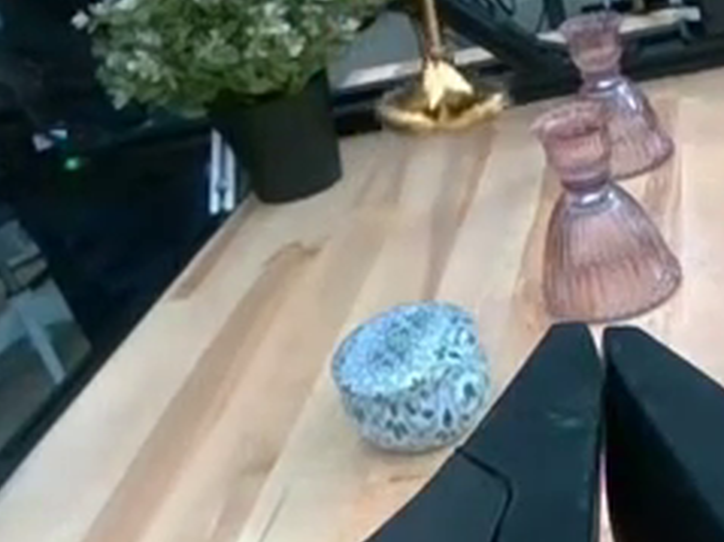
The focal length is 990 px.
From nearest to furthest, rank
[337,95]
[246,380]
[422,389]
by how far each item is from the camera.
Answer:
[422,389], [246,380], [337,95]

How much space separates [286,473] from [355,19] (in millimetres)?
328

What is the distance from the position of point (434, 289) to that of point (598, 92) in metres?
0.17

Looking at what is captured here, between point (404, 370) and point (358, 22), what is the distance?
12.79 inches

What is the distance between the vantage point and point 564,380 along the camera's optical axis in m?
0.09

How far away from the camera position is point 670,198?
0.54 m

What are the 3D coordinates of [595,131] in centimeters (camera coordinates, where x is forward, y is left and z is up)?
(44.2, -10.7, 6.4)

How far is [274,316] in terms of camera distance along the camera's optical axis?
1.852 feet

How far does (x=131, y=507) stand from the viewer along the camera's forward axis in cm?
44.9

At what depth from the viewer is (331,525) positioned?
1.291ft

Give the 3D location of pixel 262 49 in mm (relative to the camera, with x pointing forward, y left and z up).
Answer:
(618, 60, 137)

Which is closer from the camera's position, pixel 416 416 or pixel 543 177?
pixel 416 416

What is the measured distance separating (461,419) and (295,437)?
86 mm

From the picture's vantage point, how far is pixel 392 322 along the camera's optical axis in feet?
1.41

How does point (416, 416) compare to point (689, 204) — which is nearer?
point (416, 416)

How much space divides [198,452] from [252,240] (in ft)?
0.76

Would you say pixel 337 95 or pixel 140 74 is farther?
pixel 337 95

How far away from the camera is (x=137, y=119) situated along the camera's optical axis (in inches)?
34.57

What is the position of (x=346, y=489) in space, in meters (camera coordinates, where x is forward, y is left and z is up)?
(0.409, 0.005, -0.087)

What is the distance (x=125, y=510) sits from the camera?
44.7cm

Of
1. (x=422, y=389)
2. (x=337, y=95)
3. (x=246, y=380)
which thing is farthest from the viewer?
(x=337, y=95)

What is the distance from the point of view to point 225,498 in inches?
16.96

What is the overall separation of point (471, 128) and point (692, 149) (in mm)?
197
